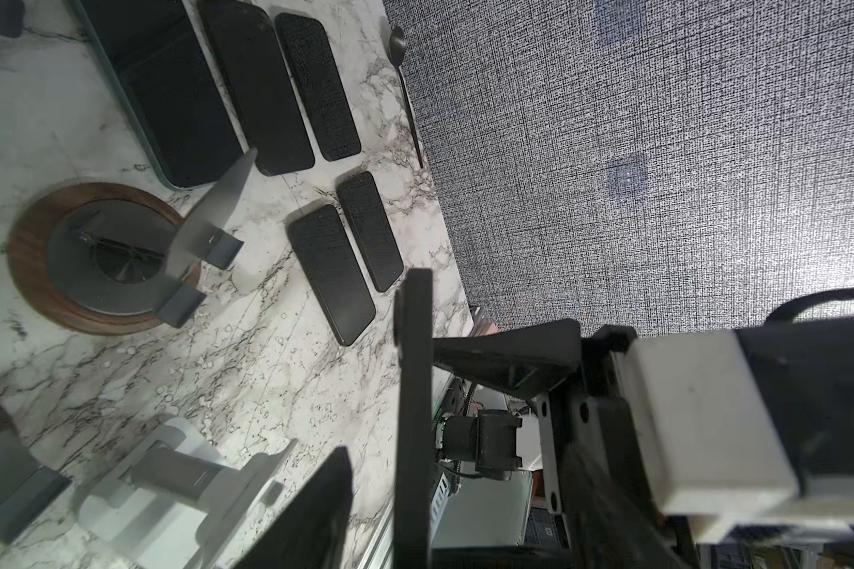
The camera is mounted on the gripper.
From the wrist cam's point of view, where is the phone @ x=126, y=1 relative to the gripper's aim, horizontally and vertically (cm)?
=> left by 22.5 centimetres and up by 13.4 centimetres
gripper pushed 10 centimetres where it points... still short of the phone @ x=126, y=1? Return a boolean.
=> true
